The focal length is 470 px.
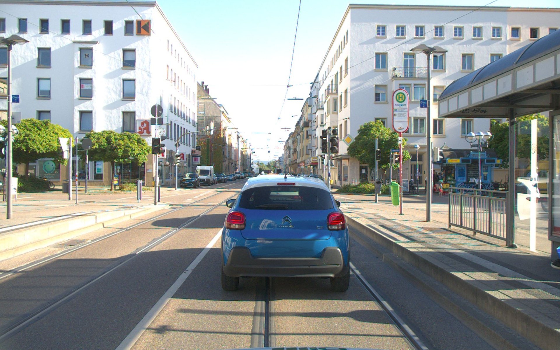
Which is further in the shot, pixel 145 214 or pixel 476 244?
pixel 145 214

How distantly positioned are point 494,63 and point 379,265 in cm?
351

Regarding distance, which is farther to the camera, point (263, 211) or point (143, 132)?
point (143, 132)

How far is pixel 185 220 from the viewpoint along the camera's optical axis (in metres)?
15.6

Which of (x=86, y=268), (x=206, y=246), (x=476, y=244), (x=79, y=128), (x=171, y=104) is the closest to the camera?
(x=86, y=268)

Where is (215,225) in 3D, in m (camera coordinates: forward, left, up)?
(13.75, 2.03, -1.48)

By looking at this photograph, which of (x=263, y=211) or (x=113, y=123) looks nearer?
(x=263, y=211)

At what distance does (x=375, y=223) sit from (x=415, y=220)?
2.05 metres

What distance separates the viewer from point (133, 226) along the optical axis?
45.6 feet

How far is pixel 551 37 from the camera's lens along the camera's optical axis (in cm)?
537

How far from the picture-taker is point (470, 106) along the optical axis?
284 inches

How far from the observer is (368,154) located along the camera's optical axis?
128 feet

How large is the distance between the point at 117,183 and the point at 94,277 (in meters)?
37.3

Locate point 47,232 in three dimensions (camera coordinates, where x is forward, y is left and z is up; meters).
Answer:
(10.24, 5.14, -1.24)

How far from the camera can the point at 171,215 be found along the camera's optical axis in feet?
56.5

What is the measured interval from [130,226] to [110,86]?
37.6 m

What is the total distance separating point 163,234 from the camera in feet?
38.7

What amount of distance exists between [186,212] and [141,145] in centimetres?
2290

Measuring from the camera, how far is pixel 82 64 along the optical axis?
4810 cm

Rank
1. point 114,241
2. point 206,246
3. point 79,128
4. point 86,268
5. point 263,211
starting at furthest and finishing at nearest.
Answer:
point 79,128 → point 114,241 → point 206,246 → point 86,268 → point 263,211

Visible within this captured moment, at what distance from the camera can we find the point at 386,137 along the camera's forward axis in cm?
3878

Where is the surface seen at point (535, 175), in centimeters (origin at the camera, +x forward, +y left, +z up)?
(773, -411, -5)

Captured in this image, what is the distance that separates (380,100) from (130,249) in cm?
4221
